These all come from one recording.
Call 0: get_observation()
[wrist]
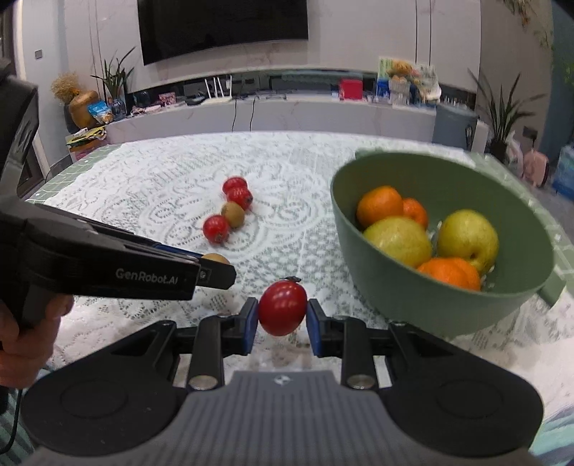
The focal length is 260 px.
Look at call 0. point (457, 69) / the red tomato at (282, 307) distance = 2027 mm
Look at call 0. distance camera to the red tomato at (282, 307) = 134 mm
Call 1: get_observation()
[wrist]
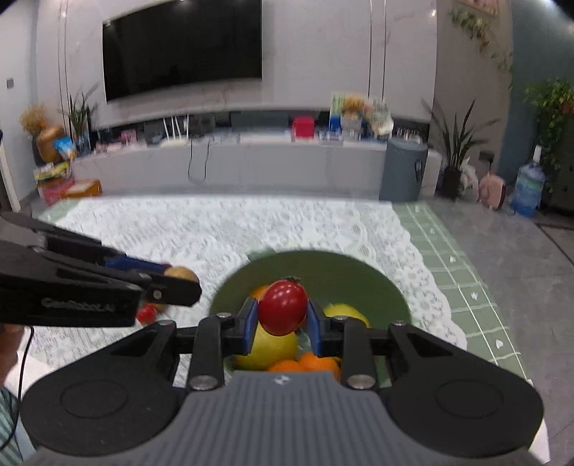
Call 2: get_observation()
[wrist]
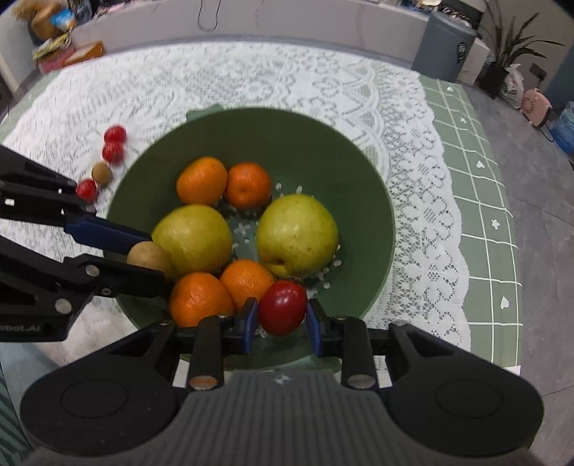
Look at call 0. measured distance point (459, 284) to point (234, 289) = 178 mm
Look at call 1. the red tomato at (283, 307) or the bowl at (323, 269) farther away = the bowl
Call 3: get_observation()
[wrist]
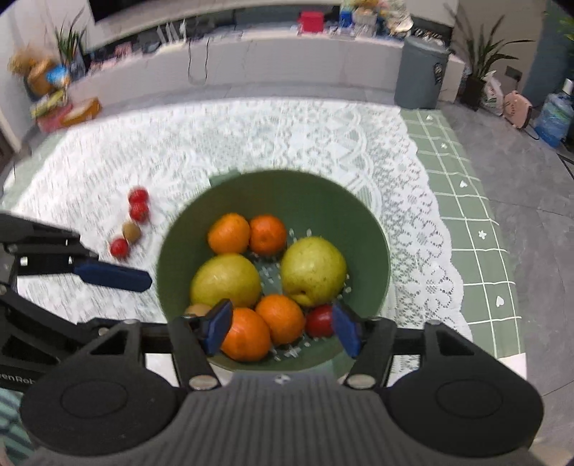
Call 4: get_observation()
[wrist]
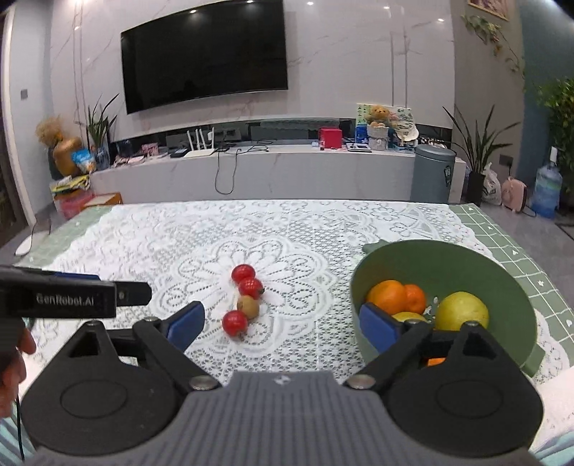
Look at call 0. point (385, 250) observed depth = 182 mm
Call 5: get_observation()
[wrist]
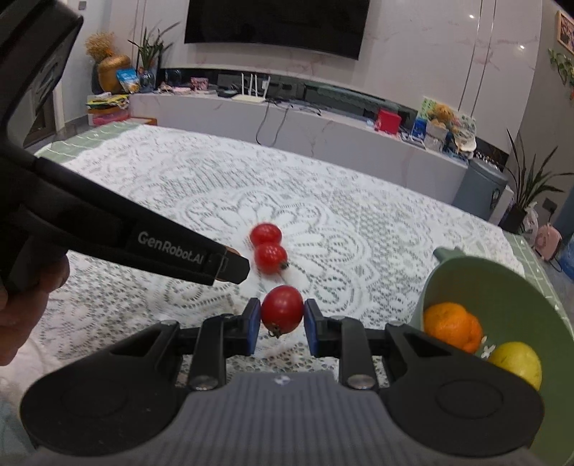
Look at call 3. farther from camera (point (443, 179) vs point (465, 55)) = point (465, 55)
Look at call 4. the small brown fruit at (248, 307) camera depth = 300 mm
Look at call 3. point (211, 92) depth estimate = 1421 mm
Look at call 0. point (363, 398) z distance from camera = 49 mm
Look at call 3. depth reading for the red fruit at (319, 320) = 234 mm
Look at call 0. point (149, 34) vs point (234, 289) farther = point (149, 34)
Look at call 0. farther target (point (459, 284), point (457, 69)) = point (457, 69)
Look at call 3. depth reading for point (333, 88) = 1362 mm
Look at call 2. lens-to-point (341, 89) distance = 349 mm
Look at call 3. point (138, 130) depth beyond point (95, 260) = 347 mm
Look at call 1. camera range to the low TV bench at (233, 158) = 1618 mm
